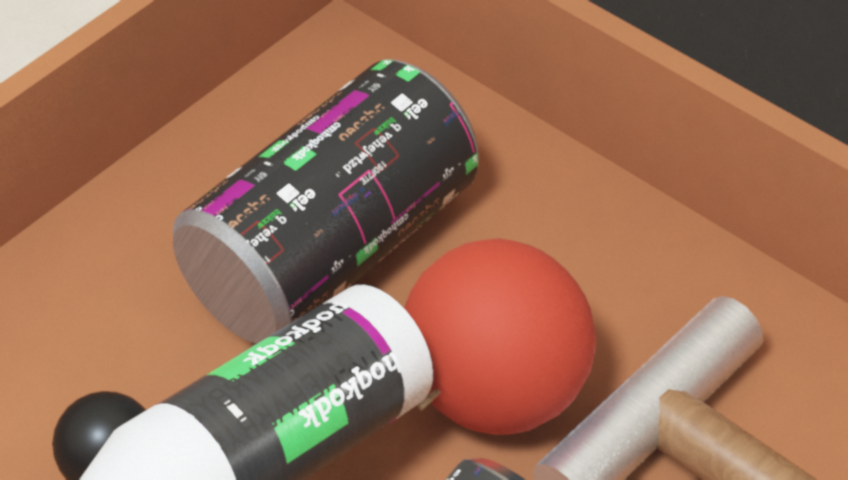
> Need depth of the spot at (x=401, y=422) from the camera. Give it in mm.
789 mm
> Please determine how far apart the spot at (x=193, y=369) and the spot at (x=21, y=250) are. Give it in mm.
102 mm
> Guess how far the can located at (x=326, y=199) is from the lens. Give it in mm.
787 mm
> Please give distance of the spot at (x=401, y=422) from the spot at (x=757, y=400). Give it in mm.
142 mm
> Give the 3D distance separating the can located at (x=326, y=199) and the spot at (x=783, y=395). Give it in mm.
198 mm
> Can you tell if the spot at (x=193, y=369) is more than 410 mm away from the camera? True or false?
true
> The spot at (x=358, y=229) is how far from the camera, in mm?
794 mm
